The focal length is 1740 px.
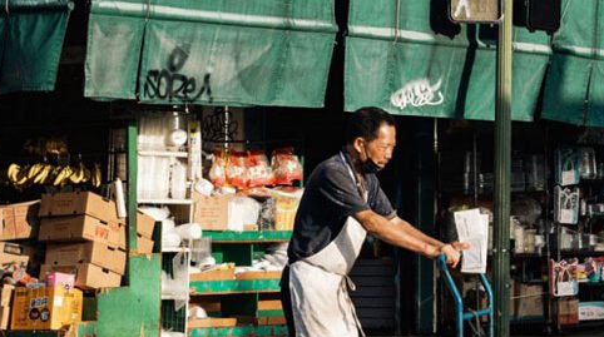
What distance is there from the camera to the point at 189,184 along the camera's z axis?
16412 mm

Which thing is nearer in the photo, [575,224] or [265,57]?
[265,57]

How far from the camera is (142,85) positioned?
14924mm

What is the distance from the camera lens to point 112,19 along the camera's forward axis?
14.7 m

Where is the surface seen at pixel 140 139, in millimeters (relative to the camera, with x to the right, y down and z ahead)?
(-1471, -265, 15953)

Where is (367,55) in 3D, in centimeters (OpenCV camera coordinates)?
(63, -108, 1663)

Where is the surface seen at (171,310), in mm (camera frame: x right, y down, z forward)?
(-1202, 1300, 16082)

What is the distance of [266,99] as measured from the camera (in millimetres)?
15786

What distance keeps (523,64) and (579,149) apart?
2267mm

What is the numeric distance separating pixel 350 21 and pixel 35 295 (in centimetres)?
398

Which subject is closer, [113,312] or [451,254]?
[451,254]

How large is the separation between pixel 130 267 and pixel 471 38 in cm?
451

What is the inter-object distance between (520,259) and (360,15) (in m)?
4.55

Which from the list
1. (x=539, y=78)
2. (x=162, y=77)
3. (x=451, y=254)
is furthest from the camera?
(x=539, y=78)

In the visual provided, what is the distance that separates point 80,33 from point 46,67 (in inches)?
31.3

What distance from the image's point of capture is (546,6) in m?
16.9

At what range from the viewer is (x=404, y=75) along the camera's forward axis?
670 inches

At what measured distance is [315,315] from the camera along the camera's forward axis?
8518 mm

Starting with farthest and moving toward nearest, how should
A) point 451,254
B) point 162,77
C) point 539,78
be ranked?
point 539,78, point 162,77, point 451,254

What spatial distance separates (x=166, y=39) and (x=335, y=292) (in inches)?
269

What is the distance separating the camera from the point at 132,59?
48.6ft

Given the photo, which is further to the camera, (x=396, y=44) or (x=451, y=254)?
(x=396, y=44)

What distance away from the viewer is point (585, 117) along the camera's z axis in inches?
747
